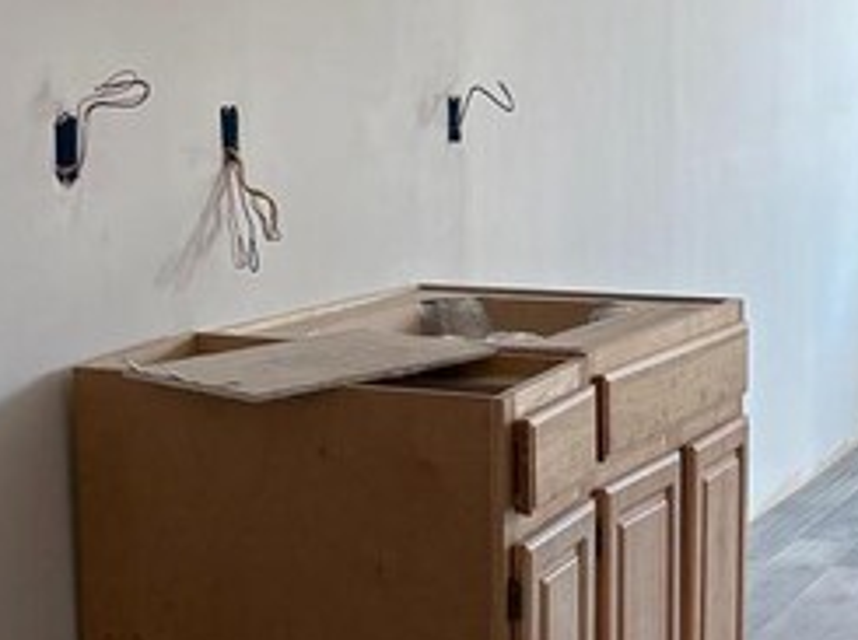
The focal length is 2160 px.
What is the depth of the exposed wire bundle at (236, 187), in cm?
345.4
